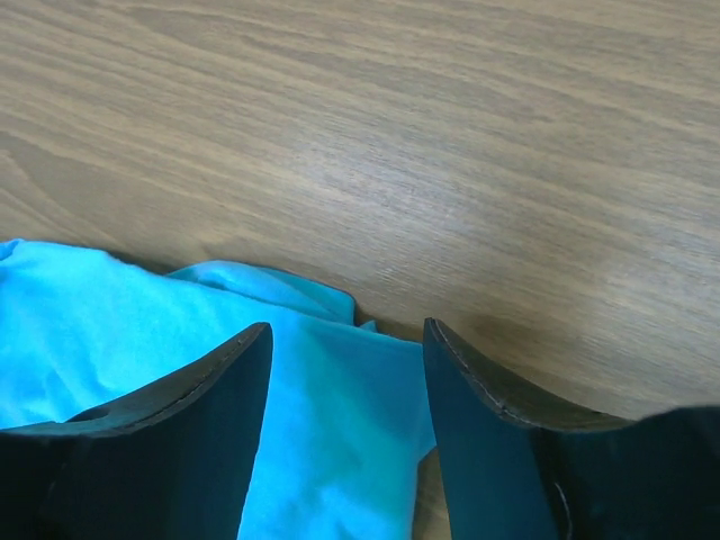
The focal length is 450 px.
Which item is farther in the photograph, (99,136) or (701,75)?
(99,136)

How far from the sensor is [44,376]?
232 millimetres

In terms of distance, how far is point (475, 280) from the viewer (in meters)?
0.16

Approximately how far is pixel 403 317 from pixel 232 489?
0.305 feet

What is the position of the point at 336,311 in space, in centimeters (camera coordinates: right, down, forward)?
(-1.0, 1.5, 18.1)

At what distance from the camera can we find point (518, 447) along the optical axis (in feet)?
0.20

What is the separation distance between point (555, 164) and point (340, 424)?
119mm

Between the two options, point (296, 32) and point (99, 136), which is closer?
point (296, 32)

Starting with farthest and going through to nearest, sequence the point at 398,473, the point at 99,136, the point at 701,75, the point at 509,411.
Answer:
the point at 99,136 > the point at 398,473 > the point at 701,75 > the point at 509,411

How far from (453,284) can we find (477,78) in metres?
0.07

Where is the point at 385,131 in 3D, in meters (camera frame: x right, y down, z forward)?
(0.009, -0.055, 0.173)

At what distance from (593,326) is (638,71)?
0.08m

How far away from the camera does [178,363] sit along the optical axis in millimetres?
180

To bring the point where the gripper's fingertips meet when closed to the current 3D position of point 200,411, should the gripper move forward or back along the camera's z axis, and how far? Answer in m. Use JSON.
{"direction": "back", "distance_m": 0.064}

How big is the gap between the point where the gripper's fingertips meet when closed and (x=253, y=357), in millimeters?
36

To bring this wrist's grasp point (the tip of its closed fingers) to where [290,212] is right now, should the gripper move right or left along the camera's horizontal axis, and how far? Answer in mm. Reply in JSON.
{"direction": "left", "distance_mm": 26}

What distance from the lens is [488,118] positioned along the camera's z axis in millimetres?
158

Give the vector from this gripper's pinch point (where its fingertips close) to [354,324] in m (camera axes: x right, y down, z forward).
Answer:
(0.002, 0.002, 0.036)

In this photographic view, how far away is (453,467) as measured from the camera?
10.5cm

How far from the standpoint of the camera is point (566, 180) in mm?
149

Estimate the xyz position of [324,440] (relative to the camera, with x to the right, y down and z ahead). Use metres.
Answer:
(-0.014, 0.061, 0.162)

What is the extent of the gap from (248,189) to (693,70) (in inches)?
6.62

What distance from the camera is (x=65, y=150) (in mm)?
248

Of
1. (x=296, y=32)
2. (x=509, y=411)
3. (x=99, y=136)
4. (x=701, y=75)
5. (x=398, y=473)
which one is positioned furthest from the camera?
(x=99, y=136)

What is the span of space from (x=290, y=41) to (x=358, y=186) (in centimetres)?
6.9

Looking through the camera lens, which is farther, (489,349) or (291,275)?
(291,275)

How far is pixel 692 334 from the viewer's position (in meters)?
0.14
